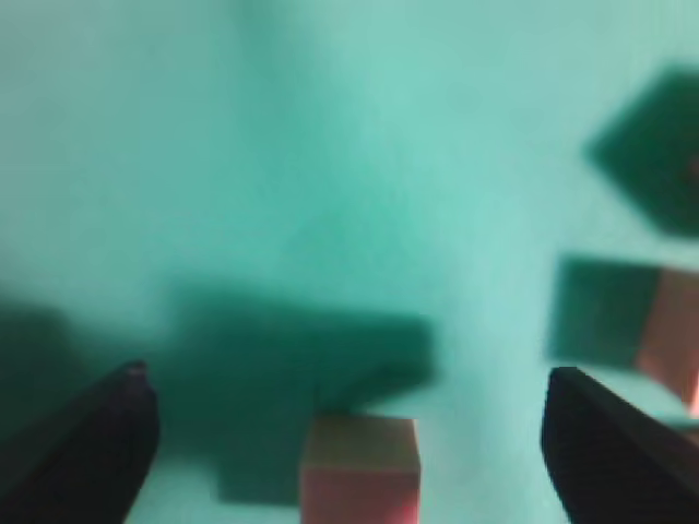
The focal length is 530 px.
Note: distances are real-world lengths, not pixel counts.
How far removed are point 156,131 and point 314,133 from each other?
44 millimetres

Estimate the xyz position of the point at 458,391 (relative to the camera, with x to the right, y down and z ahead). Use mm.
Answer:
(30, 42, 152)

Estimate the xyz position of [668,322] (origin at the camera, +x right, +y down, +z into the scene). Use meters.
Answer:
(0.081, 0.020, 0.137)

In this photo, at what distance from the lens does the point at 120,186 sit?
0.499 ft

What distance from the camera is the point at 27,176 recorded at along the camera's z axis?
0.153 metres

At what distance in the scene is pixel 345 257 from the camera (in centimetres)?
14.8

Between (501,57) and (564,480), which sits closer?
(564,480)

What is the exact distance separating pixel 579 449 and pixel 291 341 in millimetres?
79

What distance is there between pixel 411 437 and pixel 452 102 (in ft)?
0.291

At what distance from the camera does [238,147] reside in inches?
5.79

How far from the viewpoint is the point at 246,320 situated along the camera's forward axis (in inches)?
5.98

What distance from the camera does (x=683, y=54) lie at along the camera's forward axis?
13.6 cm

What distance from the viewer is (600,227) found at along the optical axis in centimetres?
14.3

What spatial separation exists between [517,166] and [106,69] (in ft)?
0.374

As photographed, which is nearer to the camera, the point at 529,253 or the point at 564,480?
the point at 564,480

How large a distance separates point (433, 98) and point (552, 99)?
3.1 centimetres

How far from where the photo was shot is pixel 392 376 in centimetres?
15.2

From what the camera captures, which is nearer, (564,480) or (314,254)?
(564,480)

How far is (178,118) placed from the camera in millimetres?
148

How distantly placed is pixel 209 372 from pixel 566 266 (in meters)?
0.104

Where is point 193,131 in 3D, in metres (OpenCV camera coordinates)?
(-0.044, -0.031, 0.148)
